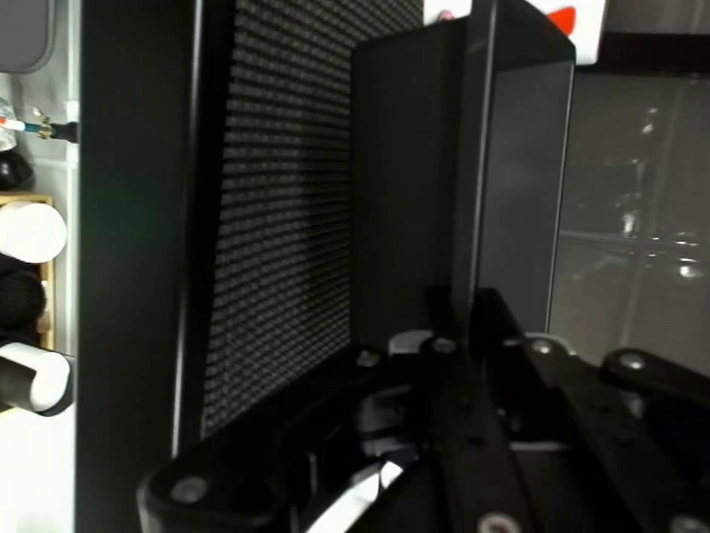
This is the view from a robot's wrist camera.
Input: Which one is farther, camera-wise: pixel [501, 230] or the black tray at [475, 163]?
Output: pixel [501, 230]
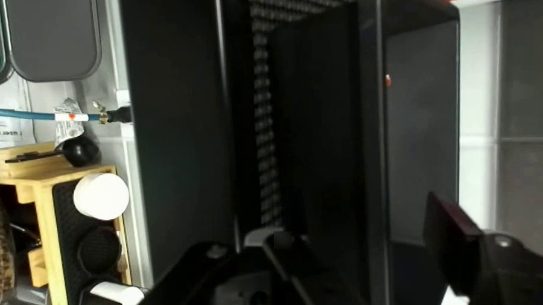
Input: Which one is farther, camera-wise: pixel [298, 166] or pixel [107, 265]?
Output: pixel [107, 265]
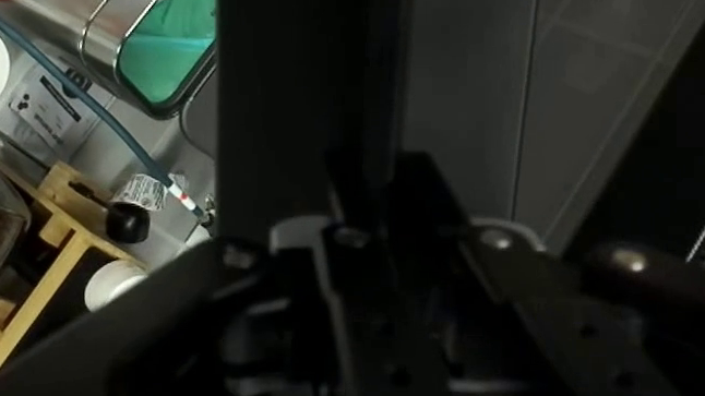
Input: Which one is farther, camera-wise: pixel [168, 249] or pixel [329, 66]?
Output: pixel [168, 249]
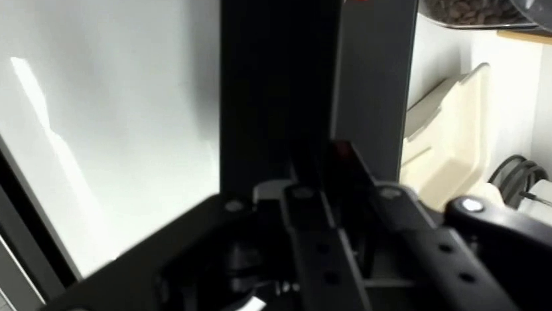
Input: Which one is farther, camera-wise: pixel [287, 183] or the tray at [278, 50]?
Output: tray at [278, 50]
